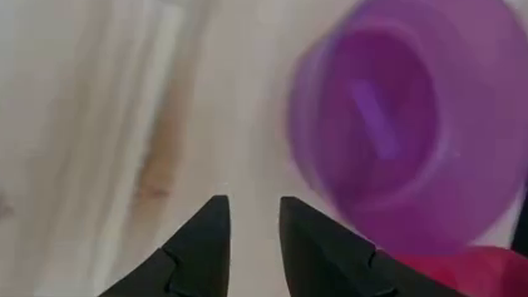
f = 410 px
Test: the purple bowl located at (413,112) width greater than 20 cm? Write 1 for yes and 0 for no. 0
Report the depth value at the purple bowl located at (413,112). I'd estimate 22.2 cm.
